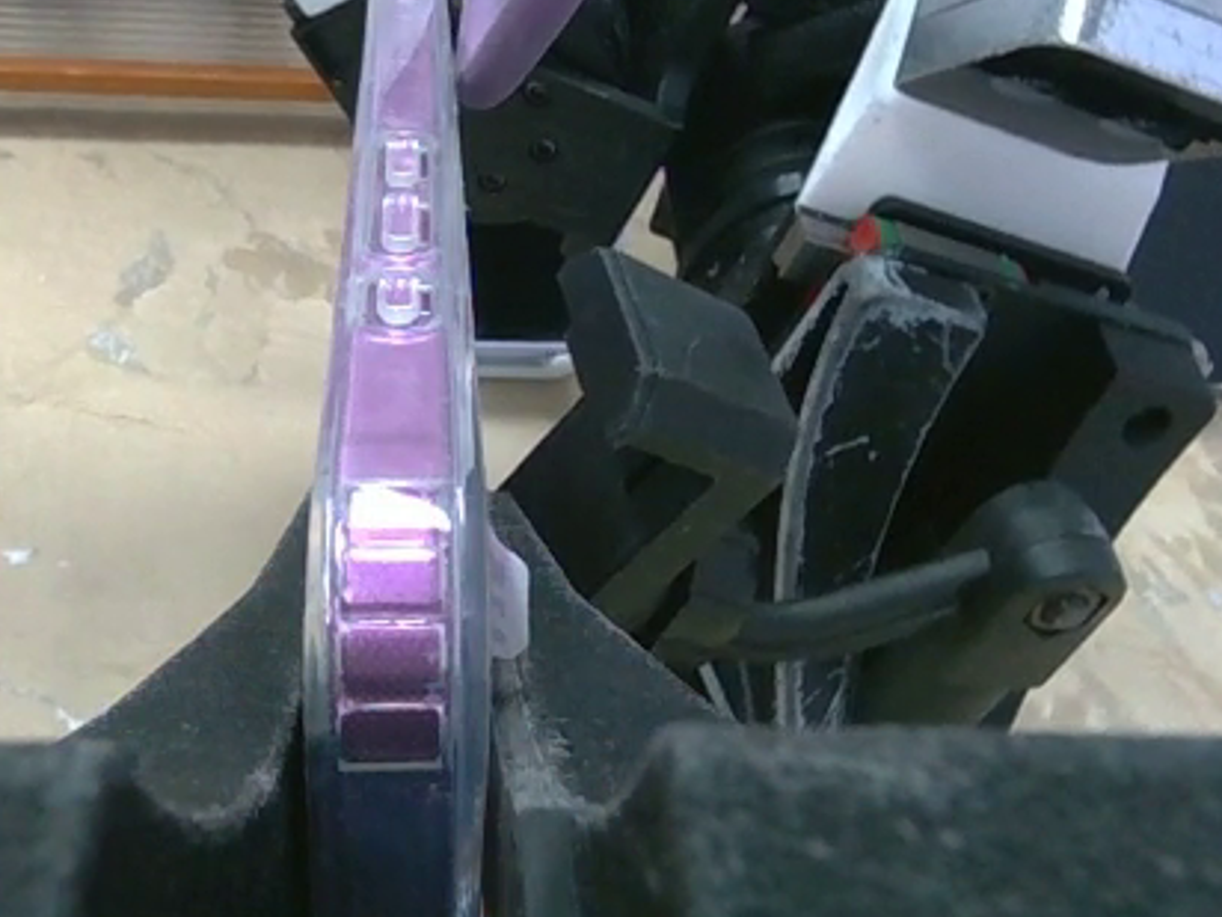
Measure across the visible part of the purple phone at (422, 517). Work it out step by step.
Actual size ≈ 1.1 cm
Endpoints: (312, 516), (484, 519)
Size in pixels = √((484 - 312)² + (519 - 516)²) = 172 px
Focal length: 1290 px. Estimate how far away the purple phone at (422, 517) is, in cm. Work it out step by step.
Distance from the camera = focal length × actual size / size in pixels = 1290 × 1.1 / 172 = 8.3 cm
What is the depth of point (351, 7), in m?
0.26
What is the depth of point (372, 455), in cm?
8.6
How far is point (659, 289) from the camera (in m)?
0.15
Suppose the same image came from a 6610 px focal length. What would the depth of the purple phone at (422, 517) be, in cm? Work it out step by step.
Distance from the camera = focal length × actual size / size in pixels = 6610 × 1.1 / 172 = 42.3 cm
